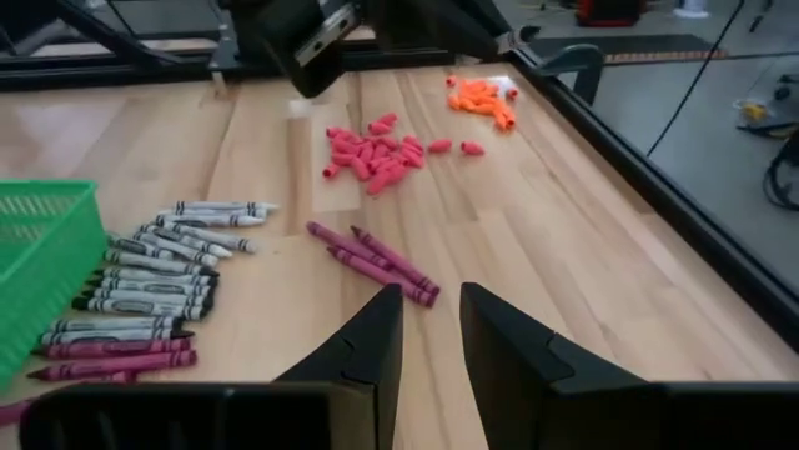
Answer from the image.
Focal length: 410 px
Question: If you stood opposite the camera facing the lens, which side is the grey crayon near (x=131, y=323) on, left or right?
Options: right | left
Answer: right

Question: If the grey crayon near (x=131, y=323) were removed, would the number of items to the right of the gripper, from the camera's view, go down?
Options: yes | no
Answer: no

Question: Rotate the picture 90 degrees clockwise: which edge, bottom or top, is the green basket near (x=54, y=244) now closer to?
Options: top | bottom
Answer: top

Question: Laying a cloth over one half of the frame, right or left, which half leaves the maroon crayon near (x=81, y=350) covered?
Options: left | right
Answer: left

